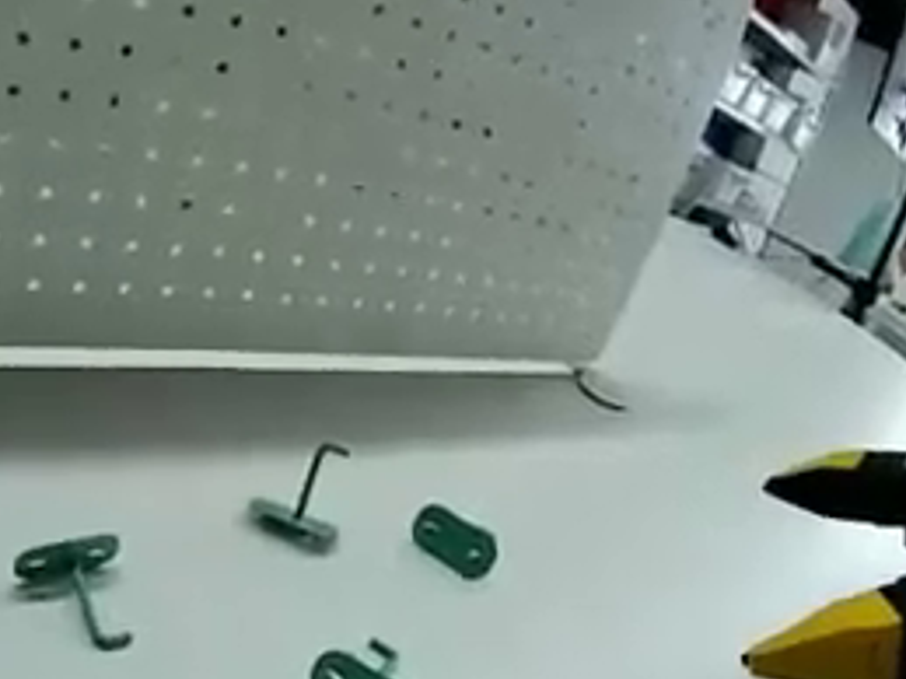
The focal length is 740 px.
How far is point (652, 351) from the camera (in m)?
0.77
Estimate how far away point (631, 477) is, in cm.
50.3
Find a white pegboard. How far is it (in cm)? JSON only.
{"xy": [75, 5], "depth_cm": 29.5}
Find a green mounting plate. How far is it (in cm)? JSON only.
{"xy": [446, 533], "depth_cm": 35.9}
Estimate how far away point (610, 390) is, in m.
0.63
